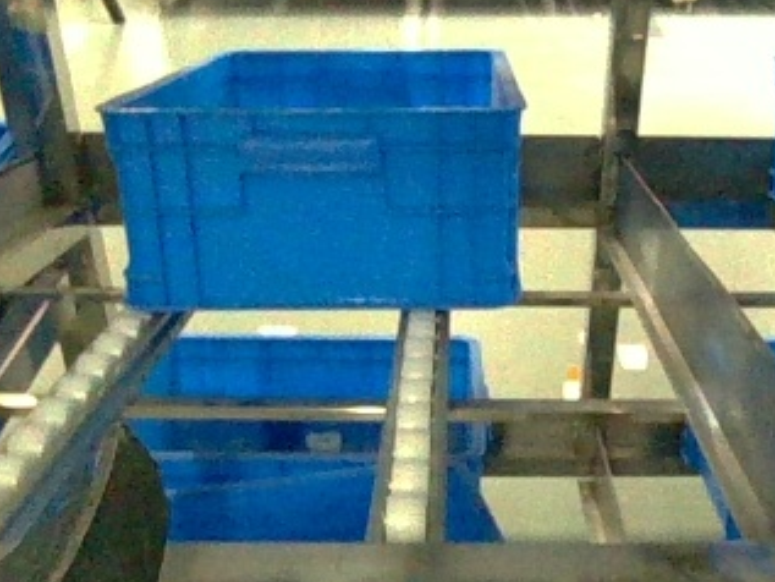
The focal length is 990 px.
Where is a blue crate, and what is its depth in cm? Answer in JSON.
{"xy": [292, 179], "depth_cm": 74.3}
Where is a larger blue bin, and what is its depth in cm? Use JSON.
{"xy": [243, 375], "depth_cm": 132.2}
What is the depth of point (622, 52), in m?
1.075
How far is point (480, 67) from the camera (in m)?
1.110
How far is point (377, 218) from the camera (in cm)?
75.9
